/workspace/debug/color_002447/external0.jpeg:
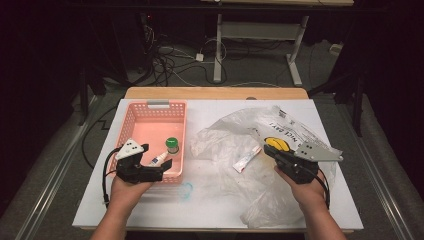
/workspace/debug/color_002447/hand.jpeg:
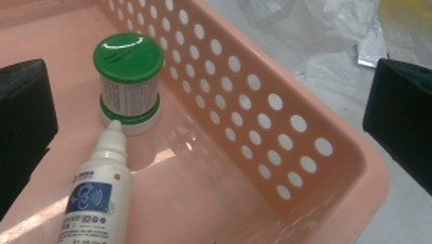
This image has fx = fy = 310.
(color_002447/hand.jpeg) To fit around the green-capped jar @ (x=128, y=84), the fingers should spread 30mm.
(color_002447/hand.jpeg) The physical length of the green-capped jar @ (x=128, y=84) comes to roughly 56mm.
